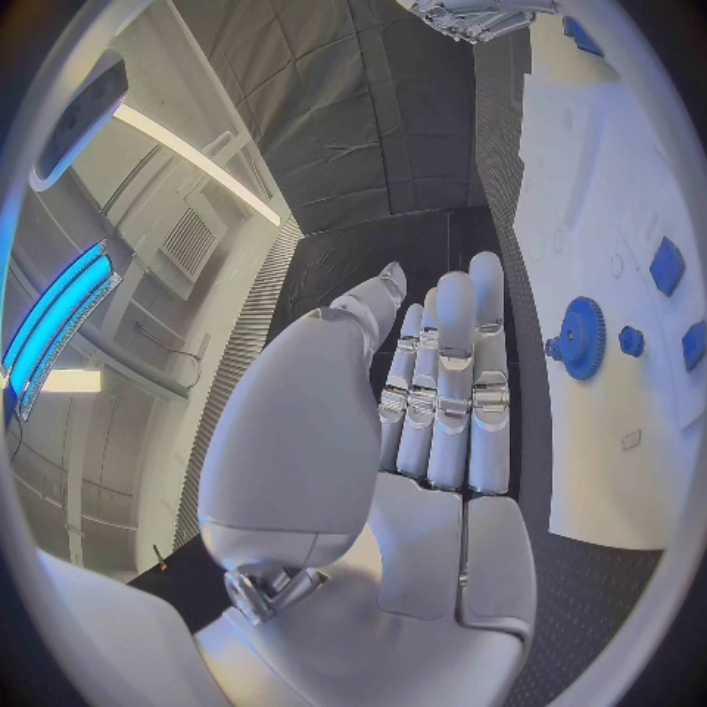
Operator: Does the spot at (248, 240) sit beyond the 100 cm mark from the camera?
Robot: yes
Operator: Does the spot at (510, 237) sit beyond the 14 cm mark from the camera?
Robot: yes
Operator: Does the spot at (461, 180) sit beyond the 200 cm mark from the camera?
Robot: no
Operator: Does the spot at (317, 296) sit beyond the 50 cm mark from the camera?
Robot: yes
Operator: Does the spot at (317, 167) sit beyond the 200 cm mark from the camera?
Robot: no
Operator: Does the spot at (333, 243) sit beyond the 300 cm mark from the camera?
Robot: no
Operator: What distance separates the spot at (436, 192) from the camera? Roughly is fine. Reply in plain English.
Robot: Approximately 91 cm.
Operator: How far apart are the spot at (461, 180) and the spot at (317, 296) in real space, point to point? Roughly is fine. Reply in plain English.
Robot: roughly 93 cm
